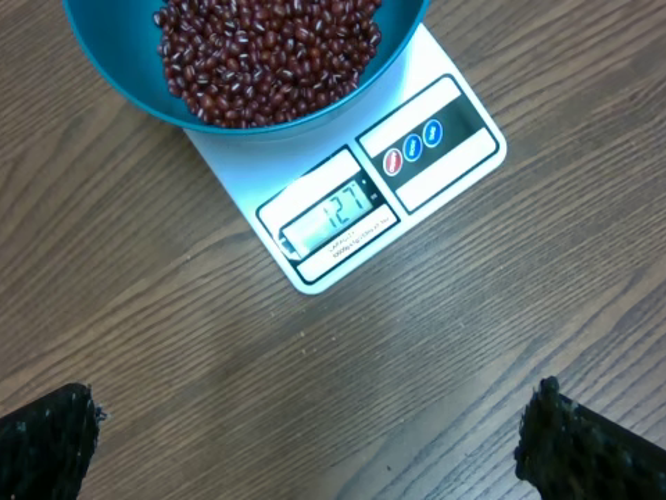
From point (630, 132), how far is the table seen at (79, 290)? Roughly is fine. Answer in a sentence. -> Taking depth into account, point (630, 132) and the table seen at (79, 290) are 36 cm apart.
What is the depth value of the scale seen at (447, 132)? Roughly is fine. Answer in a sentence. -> Along the camera's viewing axis, the scale seen at (447, 132) is 27 cm out.
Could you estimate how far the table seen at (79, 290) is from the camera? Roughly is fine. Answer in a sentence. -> As far as I can tell, the table seen at (79, 290) is 29 cm from the camera.
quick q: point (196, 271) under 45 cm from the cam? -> yes
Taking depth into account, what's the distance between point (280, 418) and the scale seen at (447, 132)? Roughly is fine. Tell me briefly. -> Point (280, 418) and the scale seen at (447, 132) are 20 cm apart.
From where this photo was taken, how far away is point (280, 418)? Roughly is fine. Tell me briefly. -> Point (280, 418) is at a depth of 28 cm.
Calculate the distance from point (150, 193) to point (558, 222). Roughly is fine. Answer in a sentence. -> The segment joining point (150, 193) and point (558, 222) has a length of 26 cm.
